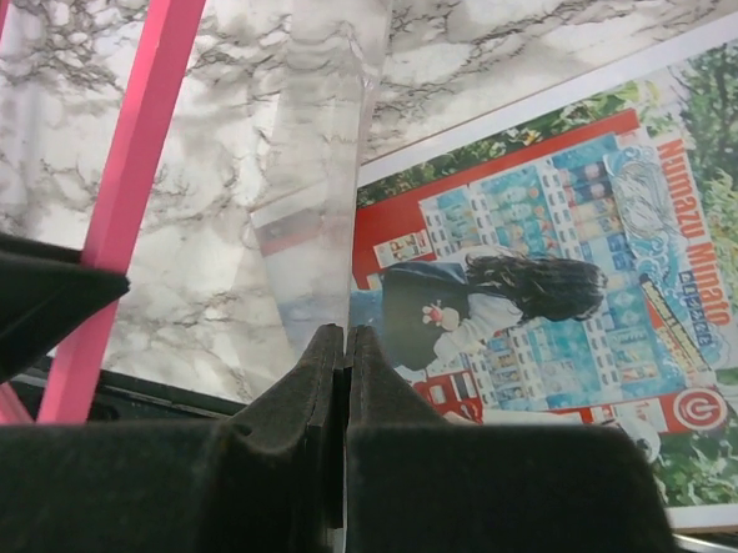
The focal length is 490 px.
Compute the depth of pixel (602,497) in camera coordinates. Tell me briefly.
The distance between the lens and pixel (602,497) is 30 mm.

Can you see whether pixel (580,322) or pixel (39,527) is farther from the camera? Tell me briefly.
Out of pixel (580,322) and pixel (39,527), the one further from the camera is pixel (580,322).

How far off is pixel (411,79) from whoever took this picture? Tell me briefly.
Seen from the camera, pixel (411,79) lies at a depth of 348 mm.

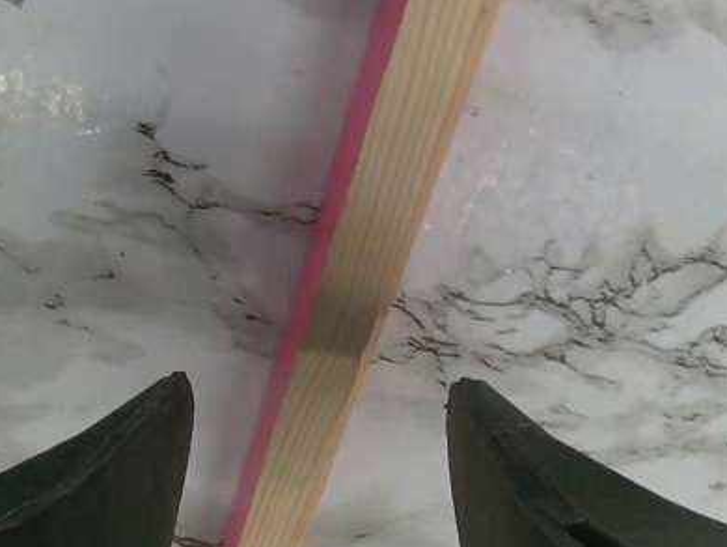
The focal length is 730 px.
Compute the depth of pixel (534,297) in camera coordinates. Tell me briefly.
The distance between the lens and pixel (534,297) is 181 mm.

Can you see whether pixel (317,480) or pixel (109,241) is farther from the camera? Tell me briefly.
Out of pixel (317,480) and pixel (109,241), the one further from the camera is pixel (317,480).

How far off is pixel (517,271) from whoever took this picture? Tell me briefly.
Seen from the camera, pixel (517,271) lies at a depth of 177 mm.

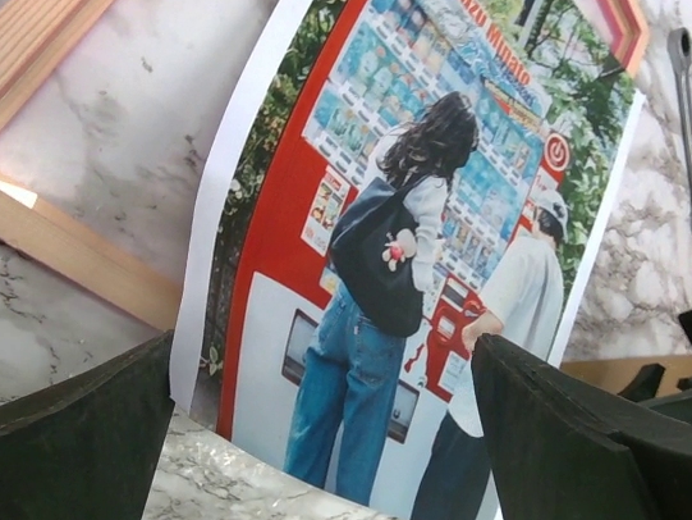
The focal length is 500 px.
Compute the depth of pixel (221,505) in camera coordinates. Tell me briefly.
The distance between the lens and pixel (221,505) is 236 mm.

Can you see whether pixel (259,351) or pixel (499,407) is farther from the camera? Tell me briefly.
Out of pixel (259,351) and pixel (499,407), the one further from the camera is pixel (259,351).

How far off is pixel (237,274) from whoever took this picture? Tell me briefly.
Seen from the camera, pixel (237,274) lies at a depth of 225 mm.

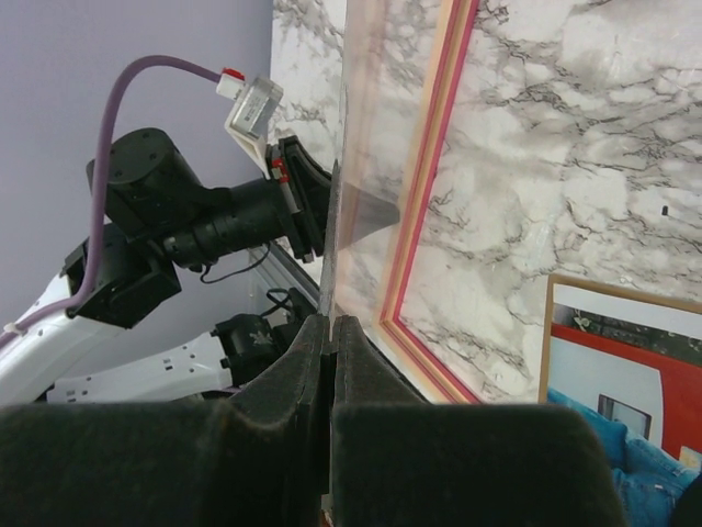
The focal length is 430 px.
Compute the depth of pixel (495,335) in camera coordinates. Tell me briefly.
The distance between the lens and pixel (495,335) is 360 mm.

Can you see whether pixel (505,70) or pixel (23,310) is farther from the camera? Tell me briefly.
Out of pixel (505,70) and pixel (23,310), the one further from the camera is pixel (23,310).

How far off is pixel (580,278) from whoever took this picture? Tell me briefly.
Seen from the camera, pixel (580,278) lies at a depth of 289 mm.

